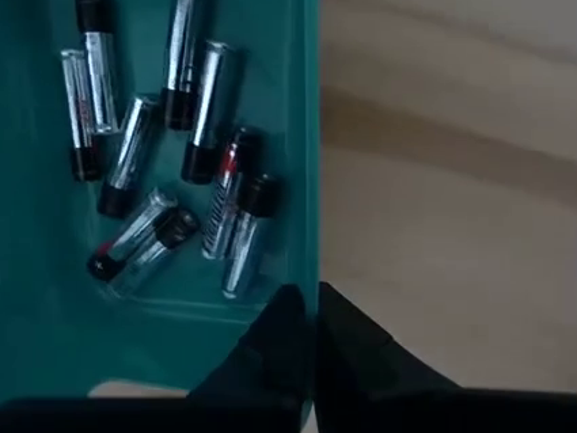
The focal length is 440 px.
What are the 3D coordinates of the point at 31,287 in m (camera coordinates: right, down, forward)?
(-0.088, 0.024, 0.144)

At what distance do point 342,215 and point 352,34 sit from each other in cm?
5.8

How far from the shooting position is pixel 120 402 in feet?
0.11

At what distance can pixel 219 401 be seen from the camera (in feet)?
0.11

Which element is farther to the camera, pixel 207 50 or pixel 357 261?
pixel 357 261

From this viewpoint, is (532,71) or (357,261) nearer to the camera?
(532,71)

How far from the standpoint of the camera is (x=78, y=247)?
0.15 m

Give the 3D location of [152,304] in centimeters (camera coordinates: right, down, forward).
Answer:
(-5.0, 3.2, 15.8)

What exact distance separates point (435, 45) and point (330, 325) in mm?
99

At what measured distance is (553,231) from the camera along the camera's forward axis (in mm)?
148

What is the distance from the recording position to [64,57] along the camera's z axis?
140mm

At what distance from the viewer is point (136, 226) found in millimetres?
148

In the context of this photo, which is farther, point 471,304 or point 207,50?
point 471,304

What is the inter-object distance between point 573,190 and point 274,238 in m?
0.09

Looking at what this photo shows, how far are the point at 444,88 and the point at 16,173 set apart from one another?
0.461 feet

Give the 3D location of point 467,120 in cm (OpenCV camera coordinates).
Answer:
(5.6, -3.0, 14.3)

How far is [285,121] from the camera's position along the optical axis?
13.8 centimetres

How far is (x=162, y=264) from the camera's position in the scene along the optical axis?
15.4cm

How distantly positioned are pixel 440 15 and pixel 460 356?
0.12 metres

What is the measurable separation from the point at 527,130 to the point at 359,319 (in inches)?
3.74

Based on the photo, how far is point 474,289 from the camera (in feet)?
0.51
